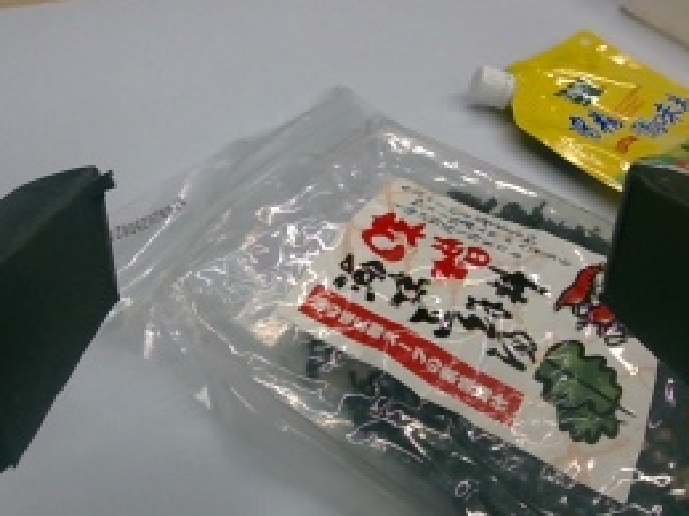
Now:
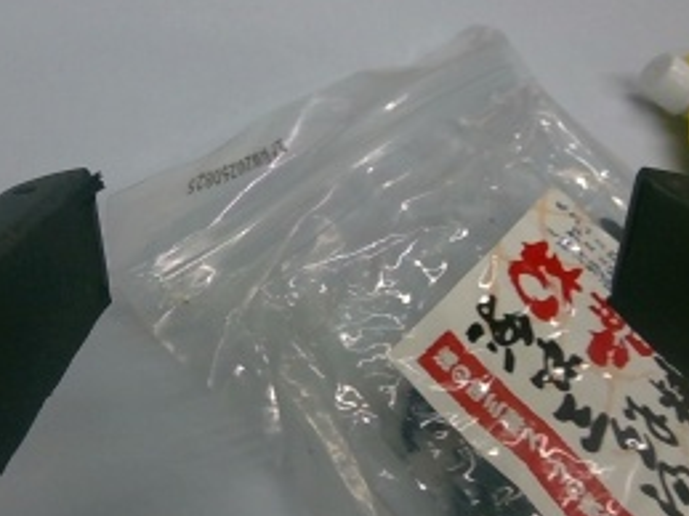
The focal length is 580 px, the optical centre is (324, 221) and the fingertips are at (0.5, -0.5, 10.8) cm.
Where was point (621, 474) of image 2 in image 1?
[471, 348]
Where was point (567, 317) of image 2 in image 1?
[414, 256]
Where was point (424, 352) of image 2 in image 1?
[302, 302]
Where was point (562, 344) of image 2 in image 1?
[411, 273]
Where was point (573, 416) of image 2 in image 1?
[424, 317]
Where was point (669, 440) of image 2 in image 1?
[504, 316]
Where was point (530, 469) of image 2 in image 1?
[395, 358]
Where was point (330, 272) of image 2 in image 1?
[221, 271]
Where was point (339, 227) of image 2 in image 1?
[225, 242]
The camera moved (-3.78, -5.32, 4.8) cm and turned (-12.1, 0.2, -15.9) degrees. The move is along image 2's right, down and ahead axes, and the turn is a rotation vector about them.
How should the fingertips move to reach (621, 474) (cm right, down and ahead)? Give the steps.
Match in image 1: (471, 348)
Lens distortion: small
With the camera's turn undone = (471, 348) rotated by (12.1, -0.2, 15.9) degrees = (442, 259)
Parallax in y = 259 - 474 = -215 px
Pixels from centre = 259 - 221 = 38 px
Depth = (focal length * move down - pixels from centre * move ahead) / parallax = (580 * (-5.32) - 38 * 4.8) / (-215) = (-3085.6 - 182.4) / (-215) = -3268 / (-215) = 15.2 cm
Right of the camera = (x - centre x) * depth / focal length = (621 - 324) * 15.2 / 580 = 7.8 cm
Down from the camera = (y - centre y) * depth / focal length = (474 - 221) * 15.2 / 580 = 6.6 cm
Offset = (right, down, depth) - fingertips = (7.8, 6.6, 15.2) - (0.5, -0.5, 10.8) = (7.3, 7.1, 4.4) cm
Between the fingers? no
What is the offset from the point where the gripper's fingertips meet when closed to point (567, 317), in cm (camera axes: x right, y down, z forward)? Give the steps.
Match in image 1: (414, 256)
Lens distortion: small
With the camera's turn undone = (414, 256) rotated by (12.1, -0.2, 15.9) degrees = (416, 158)
Parallax in y = 158 - 317 = -159 px
Pixels from centre = 158 - 221 = -63 px
Depth = (focal length * move down - pixels from centre * move ahead) / parallax = (580 * (-5.32) - (-63) * 4.8) / (-159) = (-3085.6 - (-302.4)) / (-159) = -2783.2 / (-159) = 17.5 cm
Right of the camera = (x - centre x) * depth / focal length = (567 - 324) * 17.5 / 580 = 7.3 cm
Down from the camera = (y - centre y) * depth / focal length = (317 - 221) * 17.5 / 580 = 2.9 cm
Offset = (right, down, depth) - fingertips = (7.3, 2.9, 17.5) - (0.5, -0.5, 10.8) = (6.8, 3.4, 6.7) cm
Between the fingers? no
